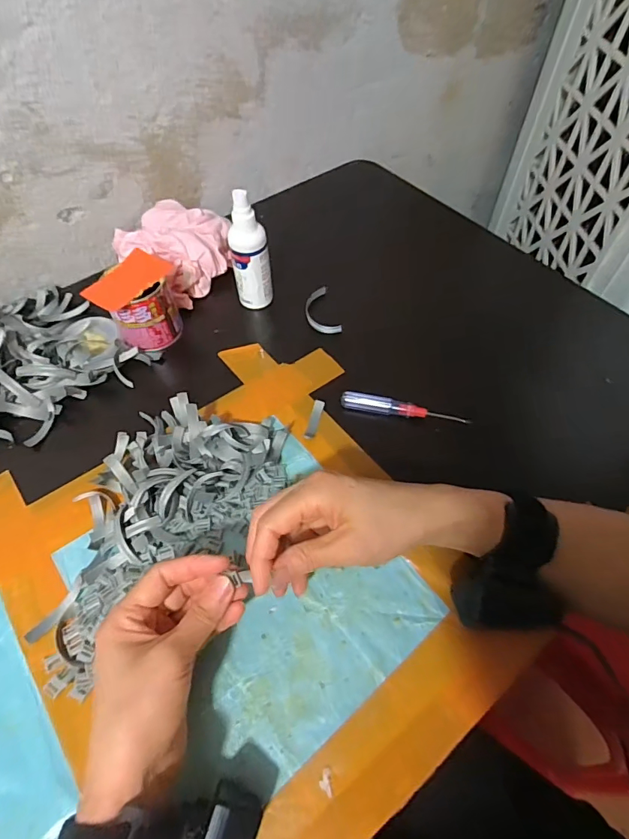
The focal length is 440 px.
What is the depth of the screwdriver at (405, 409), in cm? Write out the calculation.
Edge pixels: (340, 399), (470, 422)
Physical size across the line of sight: about 12.9 cm
Size in pixels = sqrt((470 - 340)^2 + (422 - 399)^2) = 132 px
Distance from the camera = focal length * physical size / size in pixels = 440 * 12.9 / 132 = 43.0 cm
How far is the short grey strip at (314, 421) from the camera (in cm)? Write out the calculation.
Edge pixels: (321, 400), (308, 438)
Physical size across the line of sight: about 3.9 cm
Size in pixels = sqrt((321 - 308)^2 + (438 - 400)^2) = 40 px
Distance from the camera = focal length * physical size / size in pixels = 440 * 3.9 / 40 = 42.9 cm
